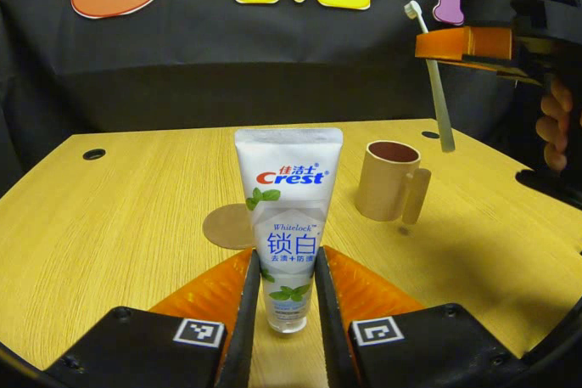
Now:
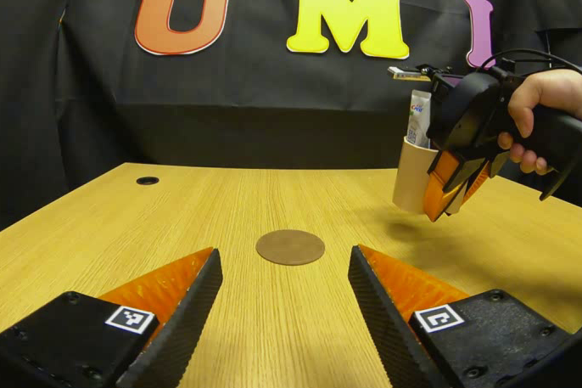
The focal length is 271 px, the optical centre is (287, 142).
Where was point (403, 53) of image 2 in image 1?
[363, 3]
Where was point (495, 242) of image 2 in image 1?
[459, 215]
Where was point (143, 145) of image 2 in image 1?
[88, 113]
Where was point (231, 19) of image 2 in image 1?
out of view
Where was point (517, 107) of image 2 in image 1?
moved
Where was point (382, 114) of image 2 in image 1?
[340, 66]
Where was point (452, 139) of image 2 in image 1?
moved
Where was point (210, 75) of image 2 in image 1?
[151, 35]
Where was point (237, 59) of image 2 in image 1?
[178, 14]
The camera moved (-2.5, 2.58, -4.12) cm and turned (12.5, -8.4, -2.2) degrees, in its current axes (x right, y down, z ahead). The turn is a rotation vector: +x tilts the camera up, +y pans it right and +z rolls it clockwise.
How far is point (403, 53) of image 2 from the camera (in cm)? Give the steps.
Match in image 1: (363, 3)
Lens distortion: too large to triangulate
Estimated depth ≈ 68.3 cm
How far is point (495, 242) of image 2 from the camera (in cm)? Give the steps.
Match in image 1: (459, 215)
Lens distortion: too large to triangulate
Estimated depth ≈ 30.1 cm
